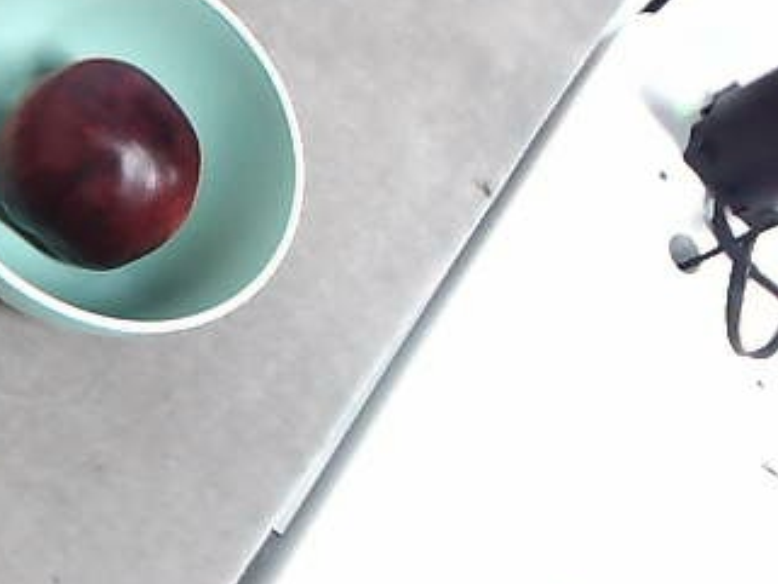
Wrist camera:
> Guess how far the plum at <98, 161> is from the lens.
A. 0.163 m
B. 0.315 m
B.
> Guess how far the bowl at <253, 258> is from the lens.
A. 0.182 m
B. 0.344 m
B.
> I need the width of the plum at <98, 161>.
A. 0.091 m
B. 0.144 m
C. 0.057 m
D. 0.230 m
C.
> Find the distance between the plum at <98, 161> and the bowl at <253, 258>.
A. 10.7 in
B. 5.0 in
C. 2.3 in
C.
